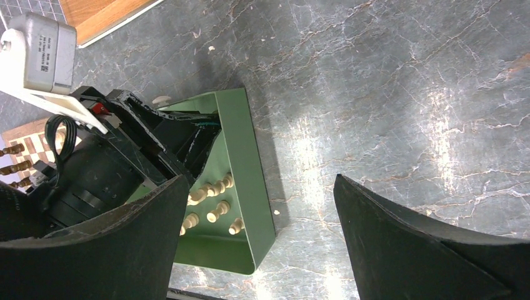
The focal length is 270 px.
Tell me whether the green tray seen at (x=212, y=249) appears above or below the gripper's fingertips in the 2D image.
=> The green tray seen at (x=212, y=249) appears below the gripper's fingertips in the 2D image.
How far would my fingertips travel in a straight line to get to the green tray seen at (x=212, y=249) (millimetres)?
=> The distance from the fingertips to the green tray seen at (x=212, y=249) is 241 millimetres.
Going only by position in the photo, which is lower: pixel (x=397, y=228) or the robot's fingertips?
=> In the photo, pixel (x=397, y=228) appears lower than the robot's fingertips.
